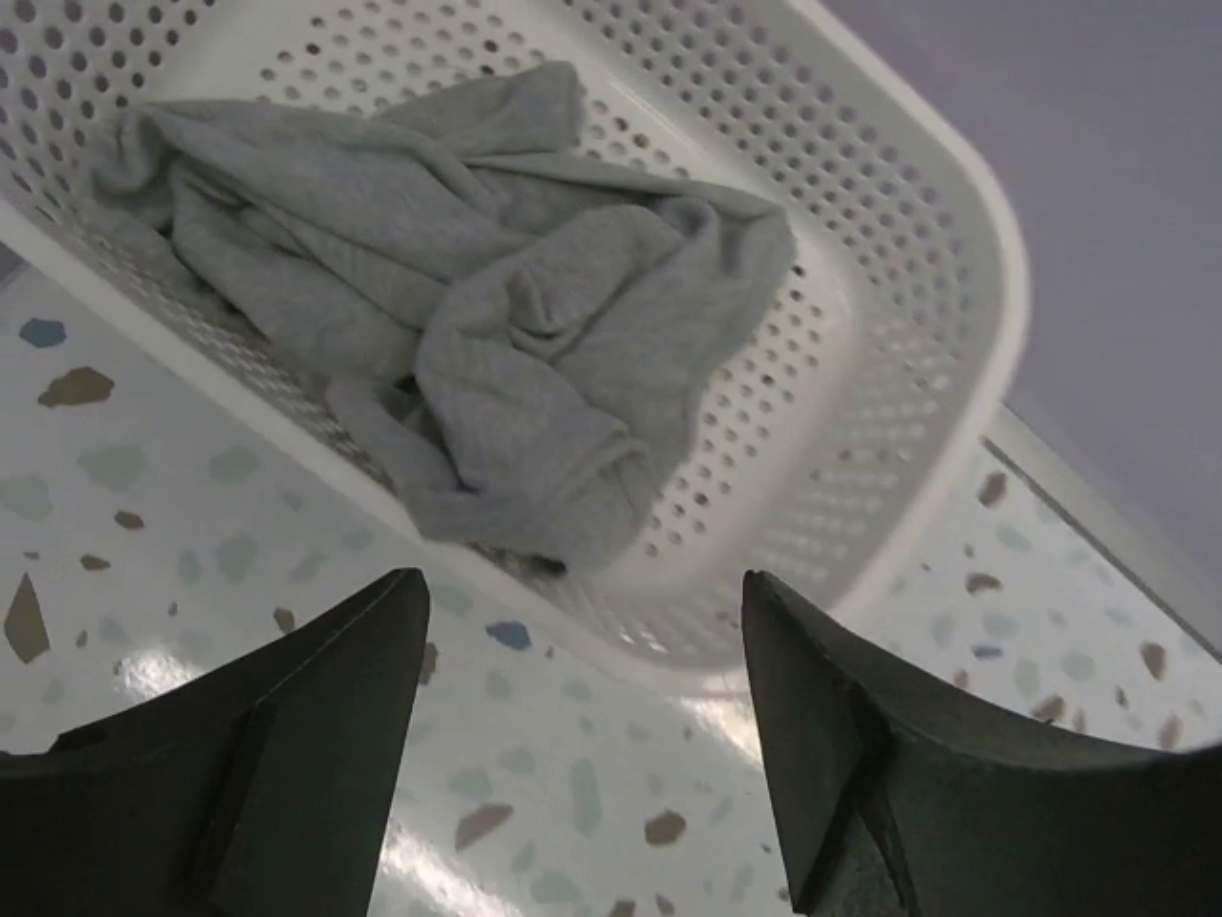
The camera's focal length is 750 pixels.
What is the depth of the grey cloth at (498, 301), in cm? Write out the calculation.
Physical size ≈ 21.9 cm
Edge pixels: (203, 101), (692, 432)
Apparent size = √((692 - 203)² + (432 - 101)²) = 590 px
Distance from the camera = focal length × physical size / apparent size = 750 × 21.9 / 590 = 27.8 cm
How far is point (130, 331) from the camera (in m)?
0.22
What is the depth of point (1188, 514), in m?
0.36
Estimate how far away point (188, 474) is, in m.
0.30
